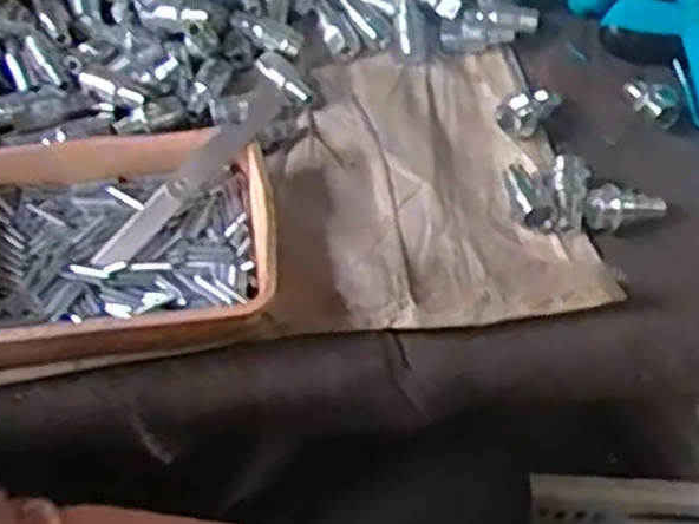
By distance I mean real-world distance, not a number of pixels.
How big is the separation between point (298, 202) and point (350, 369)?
0.389 feet

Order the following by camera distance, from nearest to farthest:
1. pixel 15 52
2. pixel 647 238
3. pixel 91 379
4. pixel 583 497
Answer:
pixel 91 379, pixel 647 238, pixel 15 52, pixel 583 497

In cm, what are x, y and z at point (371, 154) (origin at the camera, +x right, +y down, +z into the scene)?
(1.4, -7.1, 60.9)

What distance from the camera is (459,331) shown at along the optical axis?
0.539m

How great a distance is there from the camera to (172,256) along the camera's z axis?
555 mm

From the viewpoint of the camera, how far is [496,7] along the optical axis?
0.666 meters

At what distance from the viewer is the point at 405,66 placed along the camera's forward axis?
2.143 ft

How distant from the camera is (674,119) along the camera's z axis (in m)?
0.614

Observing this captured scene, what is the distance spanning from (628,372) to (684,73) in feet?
0.709

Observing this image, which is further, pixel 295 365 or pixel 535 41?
pixel 535 41

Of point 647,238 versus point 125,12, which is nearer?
point 647,238

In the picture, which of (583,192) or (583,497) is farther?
(583,497)

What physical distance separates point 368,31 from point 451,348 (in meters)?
0.255

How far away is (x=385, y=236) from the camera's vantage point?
0.564 metres

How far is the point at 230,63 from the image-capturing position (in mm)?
647

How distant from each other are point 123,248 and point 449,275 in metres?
0.196

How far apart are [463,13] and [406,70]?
61mm

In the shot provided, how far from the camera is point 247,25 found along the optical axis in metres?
0.646

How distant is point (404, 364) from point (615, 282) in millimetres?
129

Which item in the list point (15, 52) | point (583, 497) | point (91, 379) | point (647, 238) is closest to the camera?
point (91, 379)

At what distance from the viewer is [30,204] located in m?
0.578

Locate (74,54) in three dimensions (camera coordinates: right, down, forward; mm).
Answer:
(-189, -142, 635)

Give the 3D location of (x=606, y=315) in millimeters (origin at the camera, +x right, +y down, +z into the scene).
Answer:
(149, 31, 546)
